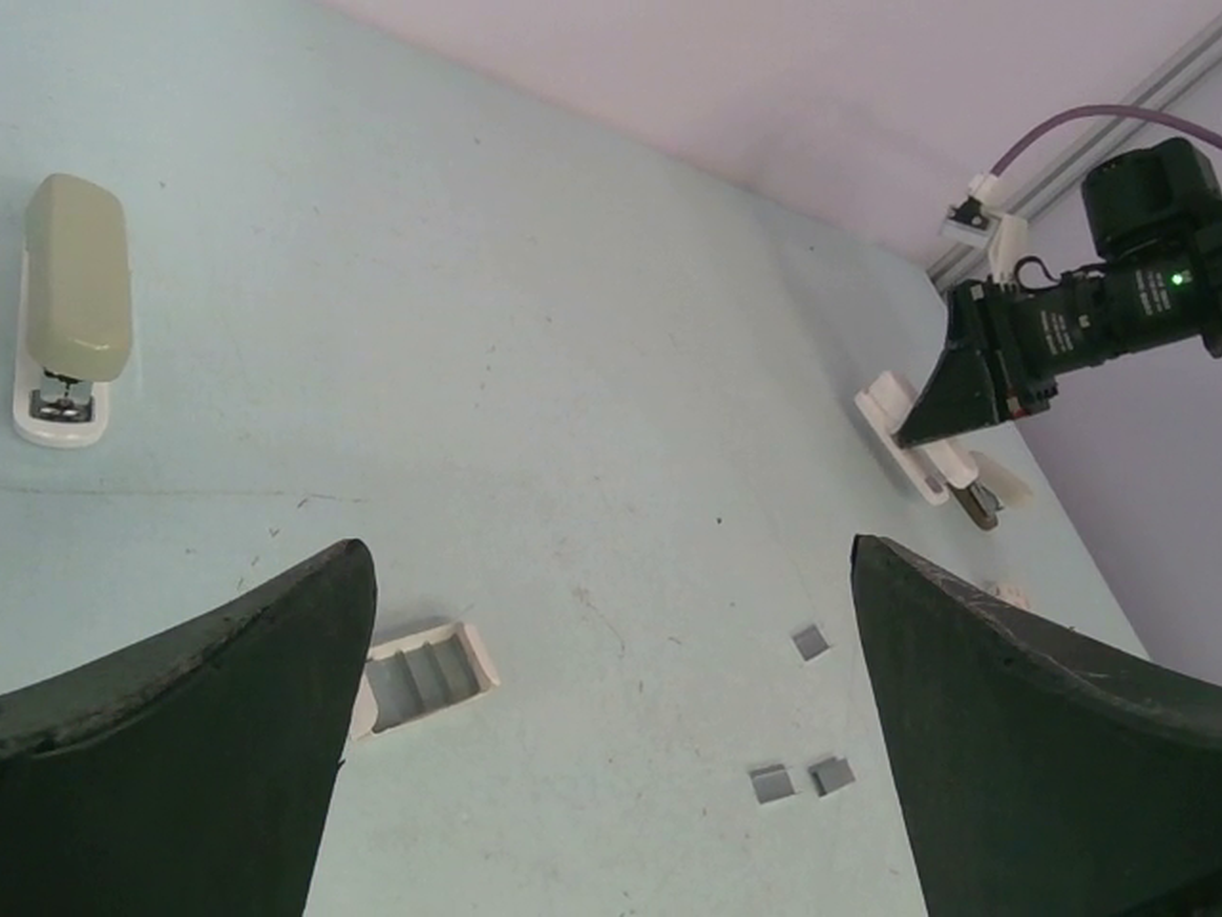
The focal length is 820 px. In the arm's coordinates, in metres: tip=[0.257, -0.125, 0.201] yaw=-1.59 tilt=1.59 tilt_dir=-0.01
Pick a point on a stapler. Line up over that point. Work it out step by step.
Stapler: at (73, 342)
Going straight down, the gripper lands at: (296, 836)
Gap right in the image ≈ -0.120 m
Gap up in the image ≈ 0.121 m
Image right, in the arm's axes = (cos(yaw), sin(yaw)) = (cos(-1.59), sin(-1.59)) = (-0.019, -1.000)
Image up, in the arm's axes = (-sin(yaw), cos(yaw)) = (1.000, -0.019)
Move = gap right × image right + gap up × image up = -0.120 × (-0.019, -1.000) + 0.121 × (1.000, -0.019) = (0.123, 0.118) m
New position = tip + move = (0.257, -0.125) + (0.123, 0.118) = (0.380, -0.007) m
Distance to move = √(0.123² + 0.118²) = 0.170 m
Lined up already (within 0.02 m)? 0.170 ≥ 0.02, so no
